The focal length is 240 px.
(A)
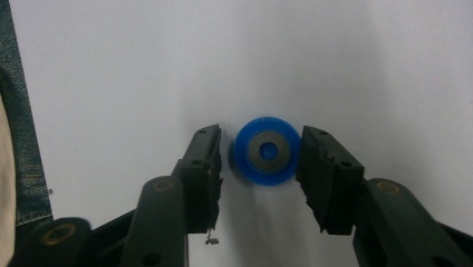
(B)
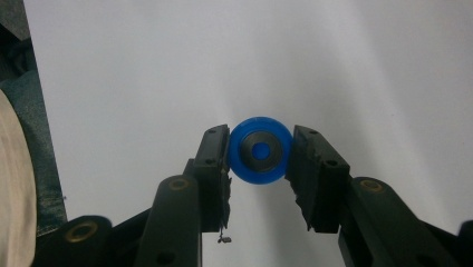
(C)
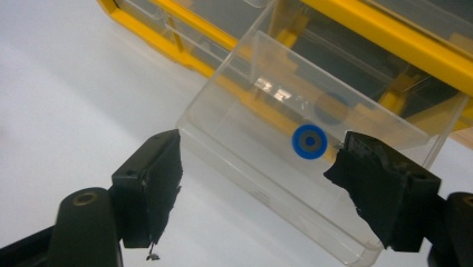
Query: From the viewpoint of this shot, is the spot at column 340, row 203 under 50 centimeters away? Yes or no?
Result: yes
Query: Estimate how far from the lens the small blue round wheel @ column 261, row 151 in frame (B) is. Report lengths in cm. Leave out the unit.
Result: 10
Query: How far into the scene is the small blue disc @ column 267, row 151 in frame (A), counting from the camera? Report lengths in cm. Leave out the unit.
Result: 11
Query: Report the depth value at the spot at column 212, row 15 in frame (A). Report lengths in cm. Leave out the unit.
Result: 11
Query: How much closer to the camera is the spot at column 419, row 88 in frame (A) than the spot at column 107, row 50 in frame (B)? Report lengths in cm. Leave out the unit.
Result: 8
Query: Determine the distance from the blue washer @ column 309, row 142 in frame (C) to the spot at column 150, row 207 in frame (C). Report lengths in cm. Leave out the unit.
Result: 15
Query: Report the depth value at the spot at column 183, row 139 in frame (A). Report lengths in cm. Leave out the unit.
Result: 11
